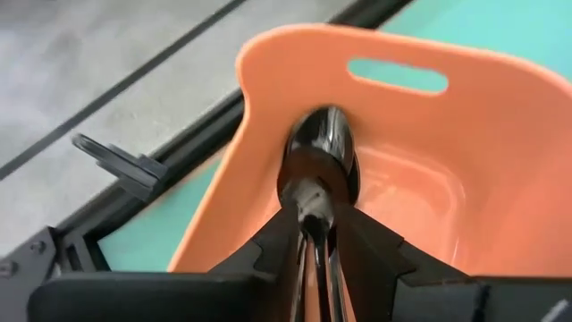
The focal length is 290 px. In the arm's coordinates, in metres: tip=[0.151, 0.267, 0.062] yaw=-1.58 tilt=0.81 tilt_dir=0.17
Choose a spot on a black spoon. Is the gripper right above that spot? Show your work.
Black spoon: at (318, 170)
Spot straight below the gripper: (328, 246)
Error right in the image ≈ 0.000 m
Error up in the image ≈ 0.033 m
Image right, in the arm's axes = (cos(yaw), sin(yaw)) = (cos(-1.58), sin(-1.58)) = (-0.009, -1.000)
Image up, in the arm's axes = (-sin(yaw), cos(yaw)) = (1.000, -0.009)
Move = error right × image right + error up × image up = 0.000 × (-0.009, -1.000) + 0.033 × (1.000, -0.009) = (0.033, 0.000) m
New position = tip + move = (0.151, 0.267) + (0.033, 0.000) = (0.184, 0.267) m
Length of the move = √(0.033² + 0.000²) = 0.033 m
Lined up (within 0.02 m)? 0.033 ≥ 0.02, so no
